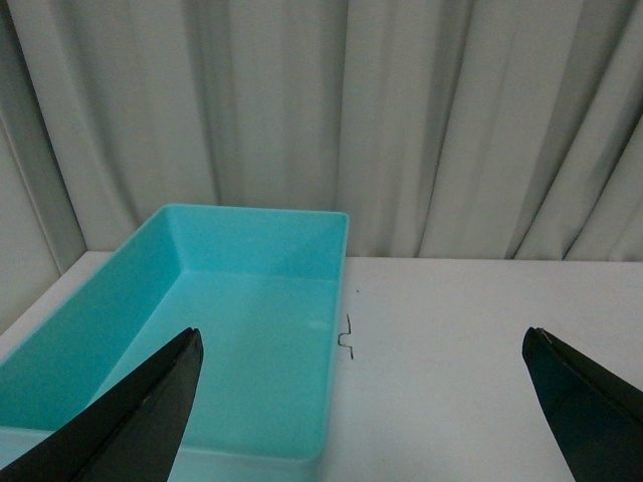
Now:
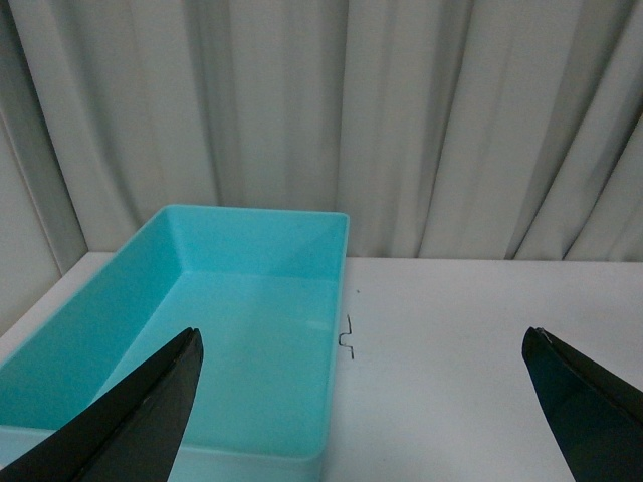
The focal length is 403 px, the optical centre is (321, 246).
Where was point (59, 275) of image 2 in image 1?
[58, 275]
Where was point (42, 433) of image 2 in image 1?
[41, 434]
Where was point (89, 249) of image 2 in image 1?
[88, 248]
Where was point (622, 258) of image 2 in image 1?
[622, 258]
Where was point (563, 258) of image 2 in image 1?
[563, 258]
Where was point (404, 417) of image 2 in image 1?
[404, 417]
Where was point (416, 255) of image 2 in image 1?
[416, 255]
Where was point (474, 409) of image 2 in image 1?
[474, 409]
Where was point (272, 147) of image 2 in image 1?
[272, 146]
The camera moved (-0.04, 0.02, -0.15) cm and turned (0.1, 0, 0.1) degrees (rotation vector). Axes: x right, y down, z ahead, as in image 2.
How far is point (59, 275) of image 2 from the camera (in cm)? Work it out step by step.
Same point in image 1: (58, 275)
Lens distortion: small
Corrected for the turn = (58, 275) rotated by (-0.1, 0, -0.1) degrees = (58, 276)
Disparity in x = 58 - 59 = -1 px, too small to triangulate
Depth ≈ 55.3 cm
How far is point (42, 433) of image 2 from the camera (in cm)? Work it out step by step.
Same point in image 1: (41, 434)
Lens distortion: small
Corrected for the turn = (41, 434) rotated by (-0.1, 0, -0.1) degrees = (41, 435)
Disparity in y = 435 - 433 = 2 px, too small to triangulate
Depth ≈ 25.0 cm
